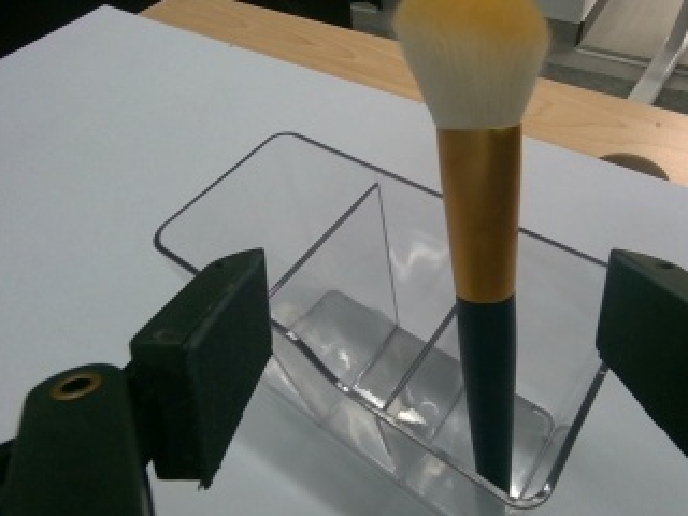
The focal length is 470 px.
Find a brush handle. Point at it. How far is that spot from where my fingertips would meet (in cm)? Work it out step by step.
Where the fingertips would meet: at (427, 284), depth ≈ 11.2 cm
Brush handle: at (486, 338), depth ≈ 13.0 cm
Ahead = object depth - fingertip depth = 13.0 - 11.2 = 1.8 cm
Right of the fingertips ≈ 1.8 cm
Down from the fingertips ≈ 1.6 cm
Straight-line distance = √(ahead² + right² + down²) = √(1.8² + 1.8² + 1.6²) = 3.0 cm
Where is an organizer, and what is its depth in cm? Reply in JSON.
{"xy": [345, 224], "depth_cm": 14.9}
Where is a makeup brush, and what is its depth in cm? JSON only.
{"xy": [476, 41], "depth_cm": 9.6}
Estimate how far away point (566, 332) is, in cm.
14.8
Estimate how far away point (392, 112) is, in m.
0.338
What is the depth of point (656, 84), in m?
1.358
